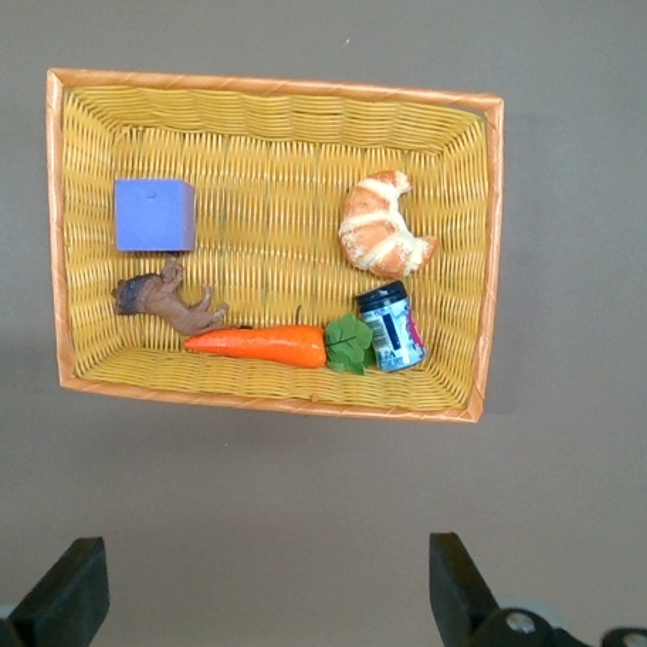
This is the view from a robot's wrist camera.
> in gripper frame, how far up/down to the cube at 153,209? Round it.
14cm up
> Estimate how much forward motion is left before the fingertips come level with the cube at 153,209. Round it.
34cm
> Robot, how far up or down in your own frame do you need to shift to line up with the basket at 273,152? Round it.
20cm up
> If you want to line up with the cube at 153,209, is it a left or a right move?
Left
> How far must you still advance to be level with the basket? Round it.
39cm
